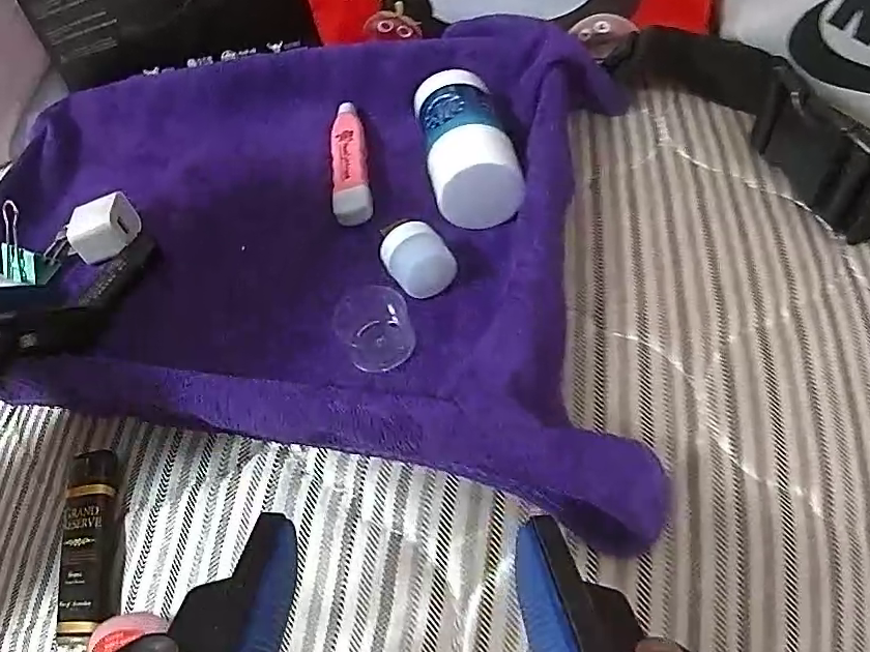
Q1. If the dark gold-labelled tube seen at x=87, y=535 and the small white cap seen at x=416, y=259 traded places, would the dark gold-labelled tube seen at x=87, y=535 end up to the left or right of the small white cap seen at x=416, y=259?
A1. right

Q2. Moving a pointer rightward across the image, is the small white cap seen at x=416, y=259 reached after the dark gold-labelled tube seen at x=87, y=535?
A2. yes

